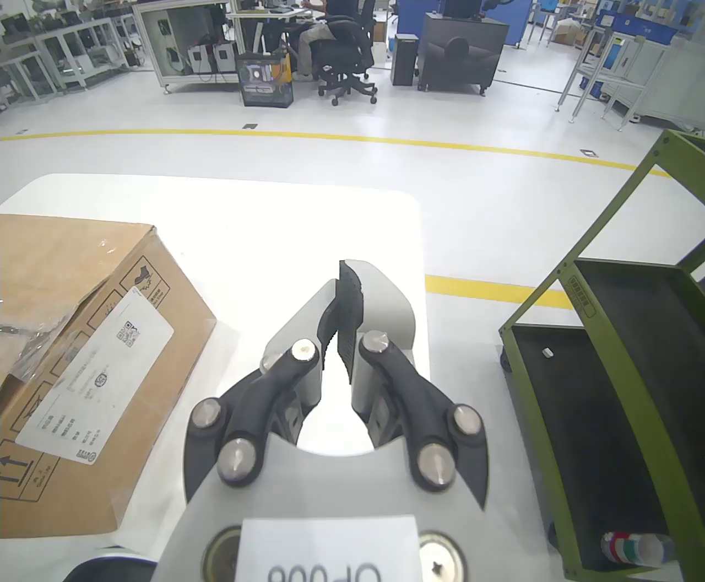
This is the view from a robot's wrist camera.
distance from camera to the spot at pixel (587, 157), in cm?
From the viewpoint of this photo, the spot at pixel (587, 157) is 193.4 cm away.

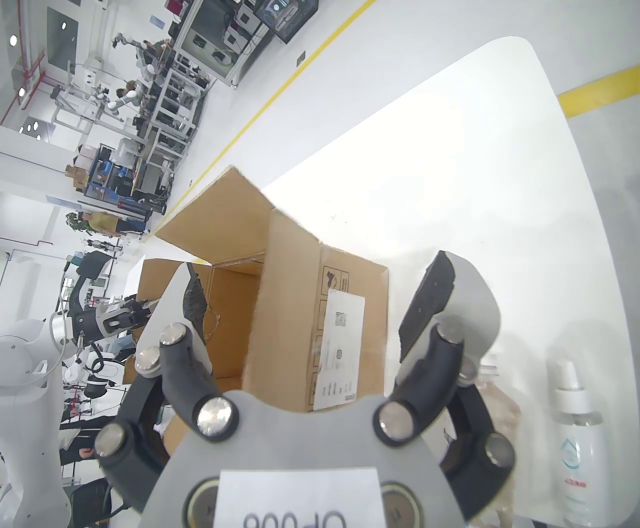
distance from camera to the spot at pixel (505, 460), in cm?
From the viewpoint of this photo, the spot at pixel (505, 460) is 5.7 cm away.

